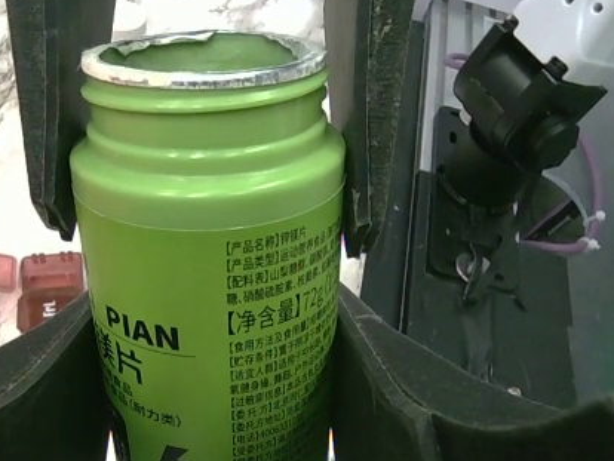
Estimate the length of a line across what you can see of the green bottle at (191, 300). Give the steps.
Actual span ≈ 4.3 cm
Endpoints: (92, 300), (337, 300)
Span in pixels = 337 - 92 = 245 px
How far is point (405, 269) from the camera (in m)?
0.449
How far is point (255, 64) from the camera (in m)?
0.102
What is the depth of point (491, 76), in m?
0.398
